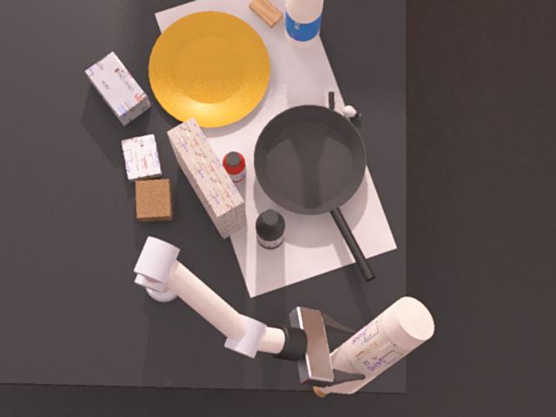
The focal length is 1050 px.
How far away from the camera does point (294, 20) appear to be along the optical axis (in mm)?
2157

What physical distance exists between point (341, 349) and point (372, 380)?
194mm

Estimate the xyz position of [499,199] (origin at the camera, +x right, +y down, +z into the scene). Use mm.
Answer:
(641, -26, 3021)

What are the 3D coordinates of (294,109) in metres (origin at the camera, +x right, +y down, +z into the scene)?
(0.036, -0.213, 2.238)

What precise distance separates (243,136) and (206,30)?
253 millimetres

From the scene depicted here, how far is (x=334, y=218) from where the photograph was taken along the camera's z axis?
2.19 metres

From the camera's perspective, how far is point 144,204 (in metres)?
2.19

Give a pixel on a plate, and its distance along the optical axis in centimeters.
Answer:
(209,69), 229.2 centimeters

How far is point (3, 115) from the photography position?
7.462ft

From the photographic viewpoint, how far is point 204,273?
2.21 m

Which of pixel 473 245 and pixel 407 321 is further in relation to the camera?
pixel 473 245

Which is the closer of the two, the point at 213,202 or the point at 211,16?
the point at 213,202

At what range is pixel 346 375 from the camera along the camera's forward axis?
1.95m

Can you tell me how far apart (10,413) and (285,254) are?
44.02 inches

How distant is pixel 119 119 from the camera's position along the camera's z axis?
2258mm

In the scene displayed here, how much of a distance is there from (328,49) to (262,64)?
0.15 m

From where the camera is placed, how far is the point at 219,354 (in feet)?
7.16

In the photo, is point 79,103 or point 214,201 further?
point 79,103
